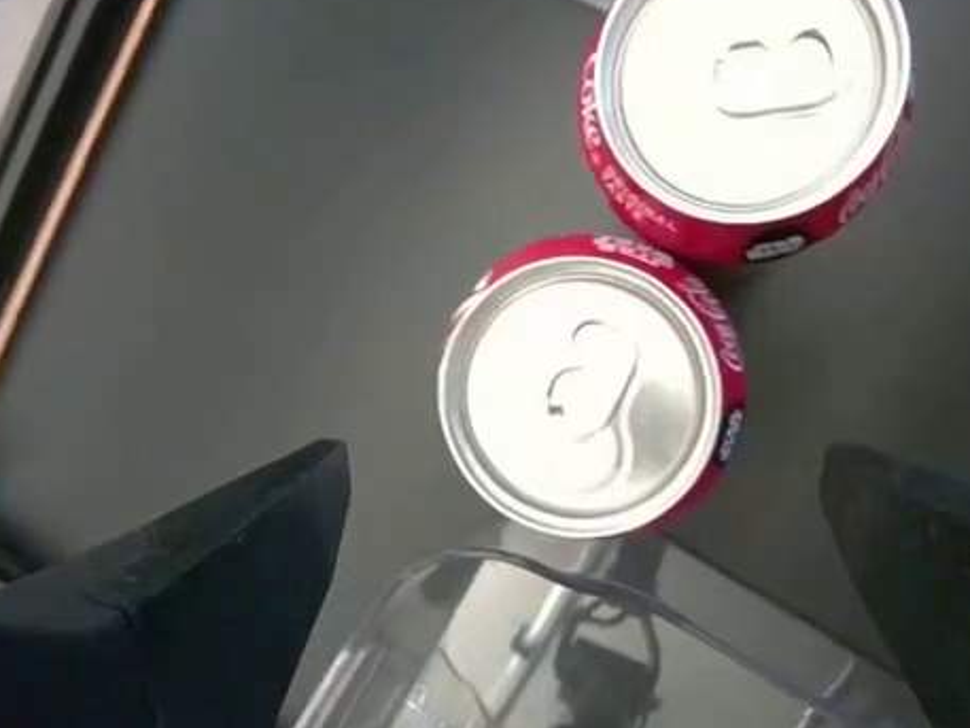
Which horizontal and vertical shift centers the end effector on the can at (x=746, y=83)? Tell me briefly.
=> Slide 2.8 cm to the right and 6.0 cm up.
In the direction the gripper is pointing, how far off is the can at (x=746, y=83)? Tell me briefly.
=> About 3.6 cm, forward only.
